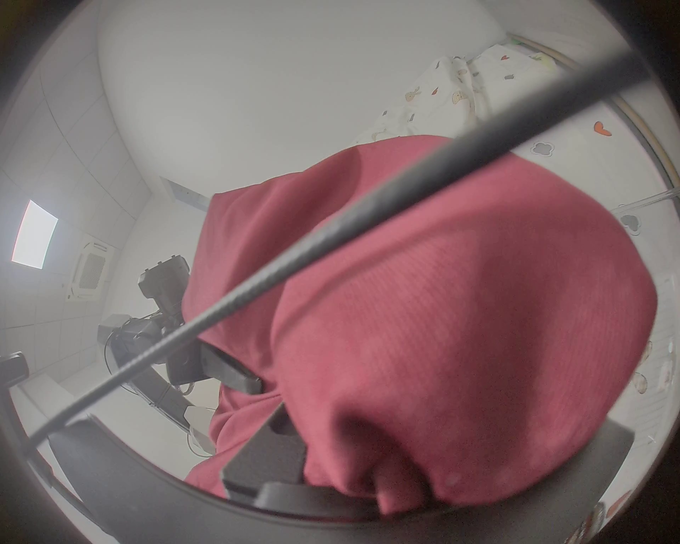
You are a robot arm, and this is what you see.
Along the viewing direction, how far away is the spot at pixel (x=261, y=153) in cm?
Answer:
120.5
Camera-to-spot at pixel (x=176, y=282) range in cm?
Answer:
17.2
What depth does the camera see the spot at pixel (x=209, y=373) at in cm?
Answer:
12.7
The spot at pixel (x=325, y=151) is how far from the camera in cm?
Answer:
108.8
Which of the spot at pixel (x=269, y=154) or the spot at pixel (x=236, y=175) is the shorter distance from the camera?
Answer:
spot at pixel (x=269, y=154)
